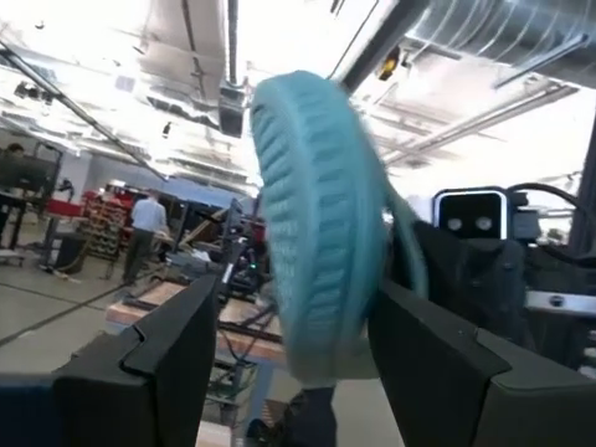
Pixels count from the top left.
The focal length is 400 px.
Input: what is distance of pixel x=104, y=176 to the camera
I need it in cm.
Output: It's roughly 572.6 centimetres from the lens.
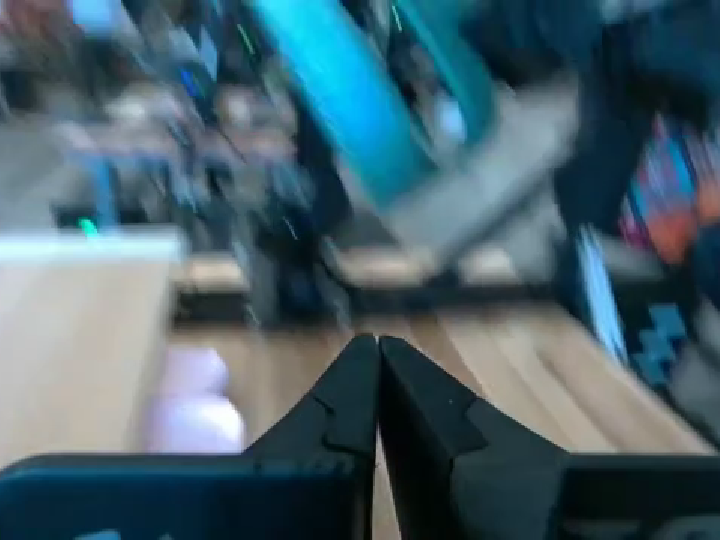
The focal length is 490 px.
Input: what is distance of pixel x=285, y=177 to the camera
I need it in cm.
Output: It's roughly 55.1 centimetres from the lens.
